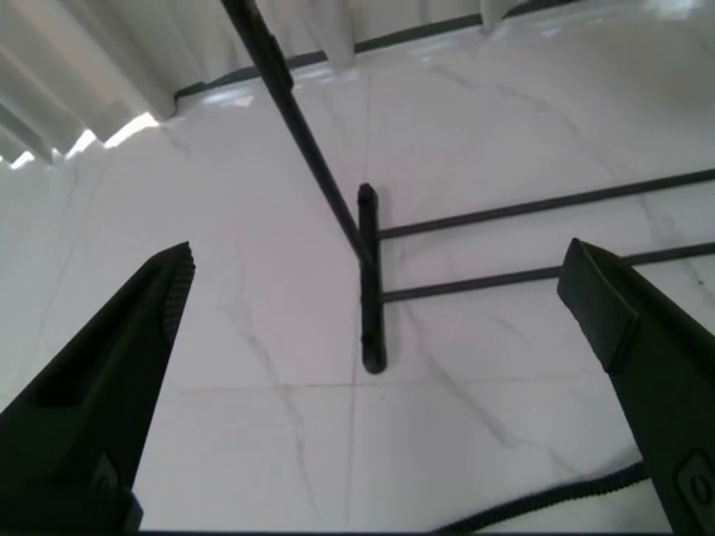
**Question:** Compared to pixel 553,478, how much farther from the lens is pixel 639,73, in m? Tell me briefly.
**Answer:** 0.318 meters behind.

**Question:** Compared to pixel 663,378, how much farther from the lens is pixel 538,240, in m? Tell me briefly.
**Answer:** 0.740 meters behind.

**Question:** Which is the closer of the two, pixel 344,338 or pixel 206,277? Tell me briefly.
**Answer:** That would be pixel 344,338.

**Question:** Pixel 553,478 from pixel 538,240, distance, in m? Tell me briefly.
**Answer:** 0.405 meters or so.

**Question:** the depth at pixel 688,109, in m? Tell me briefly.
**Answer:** Looks like 0.936 meters.

